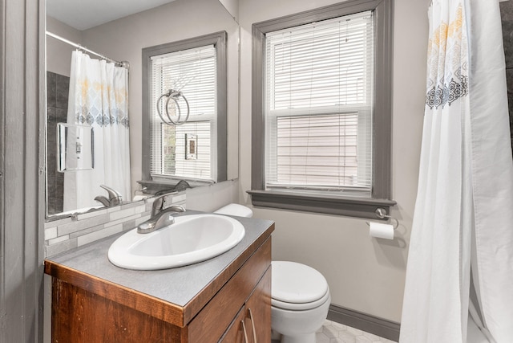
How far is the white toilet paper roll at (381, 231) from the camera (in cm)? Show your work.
Opposite edges: (369, 229), (394, 232)
Actual span ≈ 15.2 cm
Span in the image = √((394 − 369)² + (232 − 229)²) = 25 px
Focal length ≈ 230 px
Depth = focal length × actual span / span in the image = 230 × 15.2 / 25 = 139.8 cm
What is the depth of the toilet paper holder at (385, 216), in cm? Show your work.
Opposite edges: (375, 209), (398, 227)
Actual span ≈ 18.2 cm
Span in the image = √((398 − 375)² + (227 − 209)²) = 29 px
Depth = focal length × actual span / span in the image = 230 × 18.2 / 29 = 144.3 cm
